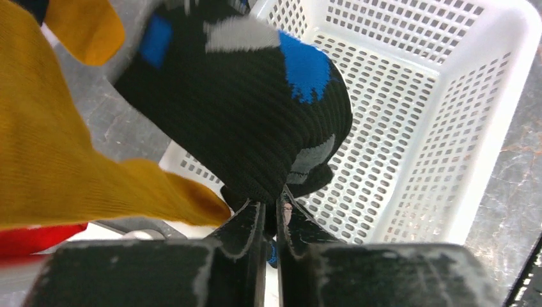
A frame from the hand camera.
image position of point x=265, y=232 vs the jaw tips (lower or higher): Lower
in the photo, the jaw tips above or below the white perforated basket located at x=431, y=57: Below
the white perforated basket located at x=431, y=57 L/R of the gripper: Right
